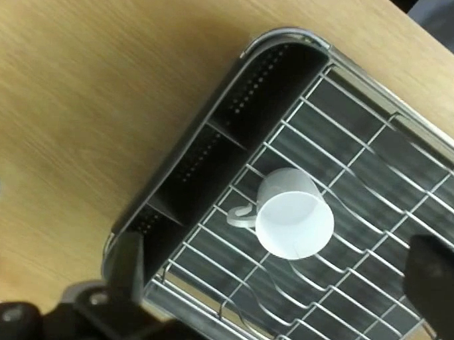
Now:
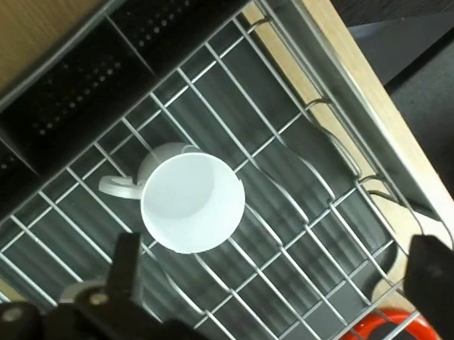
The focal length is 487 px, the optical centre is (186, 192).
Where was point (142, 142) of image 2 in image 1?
[257, 173]
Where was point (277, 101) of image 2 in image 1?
[363, 118]
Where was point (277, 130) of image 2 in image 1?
[365, 142]
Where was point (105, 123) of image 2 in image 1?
[220, 187]
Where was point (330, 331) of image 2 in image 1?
hidden
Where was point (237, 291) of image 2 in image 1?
[354, 268]
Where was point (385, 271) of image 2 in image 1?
out of view
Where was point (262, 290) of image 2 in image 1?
[377, 265]
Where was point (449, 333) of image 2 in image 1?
on the gripper
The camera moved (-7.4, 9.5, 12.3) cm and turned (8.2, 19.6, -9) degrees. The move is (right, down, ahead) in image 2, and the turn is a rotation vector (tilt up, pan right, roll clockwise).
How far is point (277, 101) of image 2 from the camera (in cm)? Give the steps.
Match in image 1: (363, 118)
Lens distortion: small
With the camera's turn undone = (363, 118) rotated by (-8.2, -19.6, 9) degrees = (192, 205)
Disparity in y = 205 − 101 = 104 px
Pixels from centre = 205 − 192 = 13 px
Depth = (focal length × move down − pixels from centre × move ahead) / disparity = (487 × 9.5 − 13 × 12.3) / 104 = (4626.5 − 159.9) / 104 = 4466.6 / 104 = 42.9 cm
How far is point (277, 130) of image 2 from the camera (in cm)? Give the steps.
Match in image 1: (365, 142)
Lens distortion: small
With the camera's turn undone = (365, 142) rotated by (-8.2, -19.6, 9) degrees = (191, 227)
Disparity in y = 227 − 130 = 97 px
Pixels from centre = 227 − 192 = 35 px
Depth = (focal length × move down − pixels from centre × move ahead) / disparity = (487 × 9.5 − 35 × 12.3) / 97 = (4626.5 − 430.5) / 97 = 4196 / 97 = 43.3 cm
